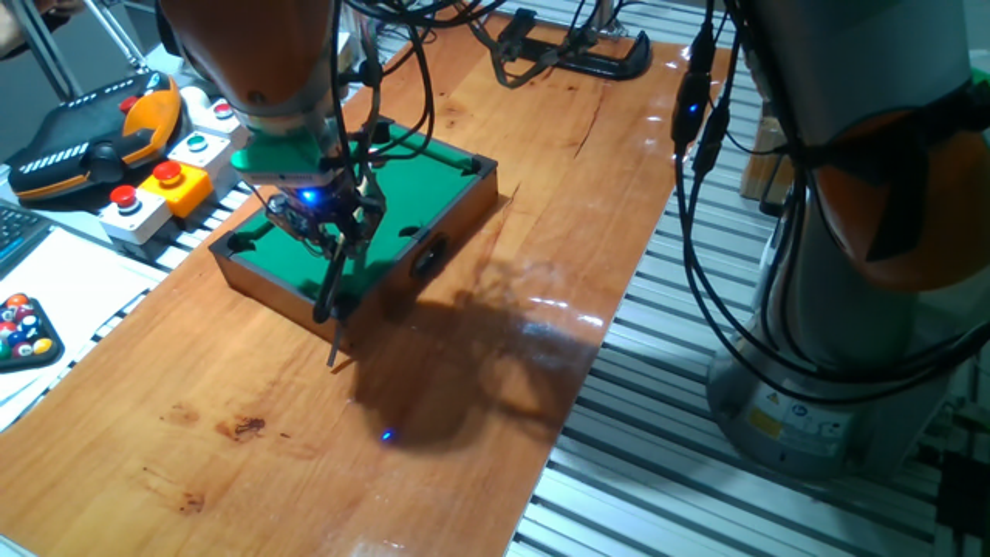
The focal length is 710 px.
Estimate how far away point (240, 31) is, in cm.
52.9
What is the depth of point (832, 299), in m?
0.66
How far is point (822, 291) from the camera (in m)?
0.67
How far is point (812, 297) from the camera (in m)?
0.67
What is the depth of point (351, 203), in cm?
79.1
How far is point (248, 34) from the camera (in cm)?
53.2
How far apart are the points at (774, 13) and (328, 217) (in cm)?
52.0
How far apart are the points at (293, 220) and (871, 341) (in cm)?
61.9
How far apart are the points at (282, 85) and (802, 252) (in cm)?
49.7
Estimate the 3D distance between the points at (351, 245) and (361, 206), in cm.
7.2
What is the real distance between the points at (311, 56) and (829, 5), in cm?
38.5
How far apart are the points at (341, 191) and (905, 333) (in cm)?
56.7
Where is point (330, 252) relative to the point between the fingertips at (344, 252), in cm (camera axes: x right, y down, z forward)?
-1.4, 0.1, -1.4
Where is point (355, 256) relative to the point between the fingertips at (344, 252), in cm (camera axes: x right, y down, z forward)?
1.6, 0.4, -1.3
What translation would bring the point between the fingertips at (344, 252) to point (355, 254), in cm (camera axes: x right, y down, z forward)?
1.7, 0.2, -1.6
